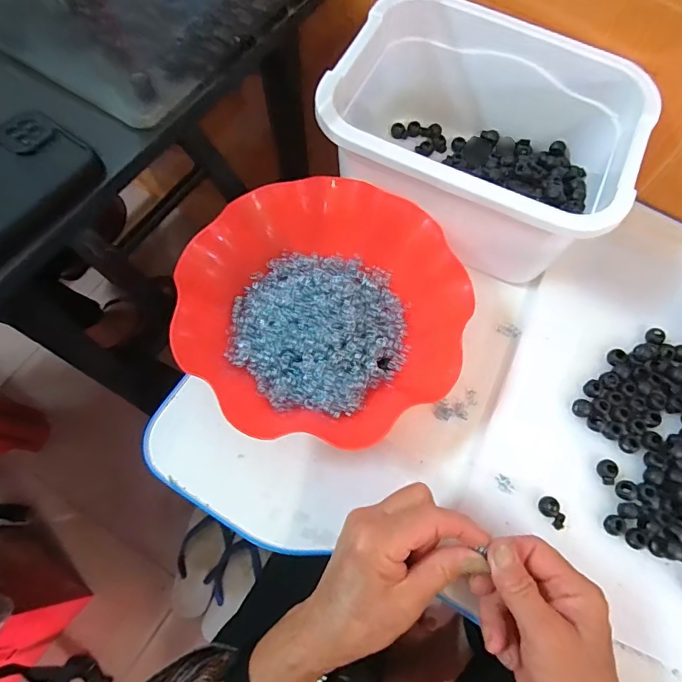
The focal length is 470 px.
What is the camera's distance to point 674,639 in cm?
32.7

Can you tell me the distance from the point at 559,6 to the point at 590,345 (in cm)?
30.0

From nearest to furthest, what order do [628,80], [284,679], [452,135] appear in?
[284,679] → [628,80] → [452,135]

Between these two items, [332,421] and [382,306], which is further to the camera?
[382,306]

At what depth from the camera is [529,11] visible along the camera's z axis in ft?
1.404

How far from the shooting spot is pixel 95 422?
1.114m

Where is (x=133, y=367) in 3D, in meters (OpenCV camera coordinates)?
(-0.231, 0.031, 0.536)

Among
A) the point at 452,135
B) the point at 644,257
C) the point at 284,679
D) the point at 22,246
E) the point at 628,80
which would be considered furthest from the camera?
the point at 452,135

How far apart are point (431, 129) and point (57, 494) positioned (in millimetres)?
1068

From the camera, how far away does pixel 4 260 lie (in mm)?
336

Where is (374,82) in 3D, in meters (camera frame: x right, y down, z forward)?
(0.035, -0.261, 0.483)

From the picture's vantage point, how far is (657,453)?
0.361 metres

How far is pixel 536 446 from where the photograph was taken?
0.374m

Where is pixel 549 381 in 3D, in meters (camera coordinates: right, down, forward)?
(0.184, 0.036, 0.397)

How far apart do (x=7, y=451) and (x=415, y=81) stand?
1.084 m

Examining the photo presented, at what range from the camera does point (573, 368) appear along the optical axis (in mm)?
400

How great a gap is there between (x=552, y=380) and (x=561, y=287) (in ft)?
0.305

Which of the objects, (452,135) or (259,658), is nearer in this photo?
(259,658)

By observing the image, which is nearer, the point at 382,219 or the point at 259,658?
the point at 259,658

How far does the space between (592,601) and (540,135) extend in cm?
42.0

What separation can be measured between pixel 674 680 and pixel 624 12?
0.531 meters

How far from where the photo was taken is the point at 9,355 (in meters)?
1.135

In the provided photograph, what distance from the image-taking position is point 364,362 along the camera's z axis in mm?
385
